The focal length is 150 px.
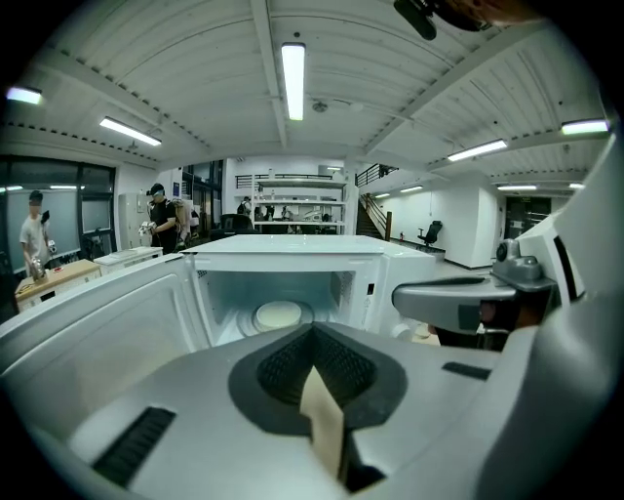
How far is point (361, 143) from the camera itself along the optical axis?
2913 millimetres

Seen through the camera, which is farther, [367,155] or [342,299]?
[367,155]

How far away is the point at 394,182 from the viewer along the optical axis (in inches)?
182.35

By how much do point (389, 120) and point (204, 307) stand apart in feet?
11.095

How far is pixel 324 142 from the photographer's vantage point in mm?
2984

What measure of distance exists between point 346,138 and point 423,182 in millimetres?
3542

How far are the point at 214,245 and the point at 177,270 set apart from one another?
0.089m

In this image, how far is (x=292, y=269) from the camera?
0.231 meters

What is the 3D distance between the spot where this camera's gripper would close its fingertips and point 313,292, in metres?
0.422

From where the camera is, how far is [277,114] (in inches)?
70.85

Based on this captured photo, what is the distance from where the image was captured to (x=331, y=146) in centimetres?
307.1

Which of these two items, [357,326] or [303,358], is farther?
[357,326]

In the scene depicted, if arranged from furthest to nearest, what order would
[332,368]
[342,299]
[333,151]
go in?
[333,151]
[342,299]
[332,368]

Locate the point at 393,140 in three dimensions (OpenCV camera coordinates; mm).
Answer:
(1760, -2337, 2478)

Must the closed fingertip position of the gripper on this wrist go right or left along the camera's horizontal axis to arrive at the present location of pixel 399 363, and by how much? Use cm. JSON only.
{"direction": "right", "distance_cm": 2.7}

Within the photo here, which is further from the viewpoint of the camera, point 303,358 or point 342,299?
point 342,299

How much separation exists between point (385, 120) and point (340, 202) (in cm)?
187.2

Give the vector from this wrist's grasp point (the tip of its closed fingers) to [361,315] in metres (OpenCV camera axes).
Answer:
(0.090, 0.075, 0.155)

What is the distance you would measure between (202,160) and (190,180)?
1.543 meters

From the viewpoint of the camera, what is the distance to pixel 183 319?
19.0 cm

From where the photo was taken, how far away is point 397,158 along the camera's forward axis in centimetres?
316.9

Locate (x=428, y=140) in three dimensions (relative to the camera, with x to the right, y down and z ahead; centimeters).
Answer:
(243.7, -227.1, 214.5)

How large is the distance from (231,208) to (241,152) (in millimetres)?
2369

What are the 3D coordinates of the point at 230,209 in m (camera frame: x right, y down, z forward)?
(-2.870, -1.440, 4.815)

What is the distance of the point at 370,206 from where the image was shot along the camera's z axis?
5367 mm

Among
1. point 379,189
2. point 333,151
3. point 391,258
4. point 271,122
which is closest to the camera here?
point 391,258

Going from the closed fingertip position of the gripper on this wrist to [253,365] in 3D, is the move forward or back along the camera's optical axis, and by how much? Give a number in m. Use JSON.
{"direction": "back", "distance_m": 0.059}
